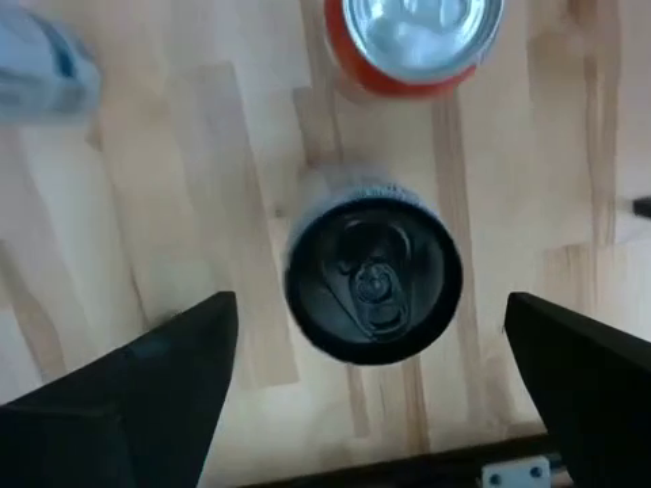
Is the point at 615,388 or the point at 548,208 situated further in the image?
the point at 548,208

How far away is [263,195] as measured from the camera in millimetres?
281

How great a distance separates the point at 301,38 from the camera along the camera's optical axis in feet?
0.84

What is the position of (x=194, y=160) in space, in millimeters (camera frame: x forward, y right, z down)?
(274, -80, -52)

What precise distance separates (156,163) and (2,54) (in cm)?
10.5

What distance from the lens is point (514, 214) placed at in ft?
0.94

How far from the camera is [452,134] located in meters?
0.27

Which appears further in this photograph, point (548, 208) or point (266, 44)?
point (548, 208)

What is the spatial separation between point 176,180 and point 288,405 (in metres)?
0.18

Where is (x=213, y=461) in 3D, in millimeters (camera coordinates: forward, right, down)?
(336, -84, 164)

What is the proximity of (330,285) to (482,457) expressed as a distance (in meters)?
0.27

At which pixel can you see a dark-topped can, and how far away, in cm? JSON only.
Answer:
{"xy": [373, 282], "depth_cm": 13.4}

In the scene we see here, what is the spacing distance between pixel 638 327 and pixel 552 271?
8.3 centimetres

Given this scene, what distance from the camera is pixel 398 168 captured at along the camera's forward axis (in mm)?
278

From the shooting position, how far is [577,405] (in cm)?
7.9

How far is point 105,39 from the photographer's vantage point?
0.835 feet

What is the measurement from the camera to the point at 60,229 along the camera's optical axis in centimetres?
28.6

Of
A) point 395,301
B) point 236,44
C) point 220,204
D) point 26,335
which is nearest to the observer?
point 395,301
